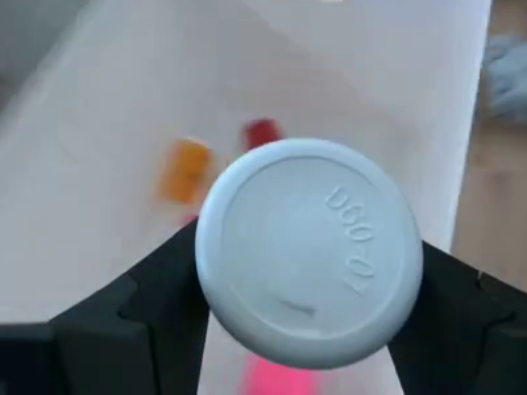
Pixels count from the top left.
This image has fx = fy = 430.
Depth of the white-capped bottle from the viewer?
75 mm

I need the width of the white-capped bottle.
40 mm

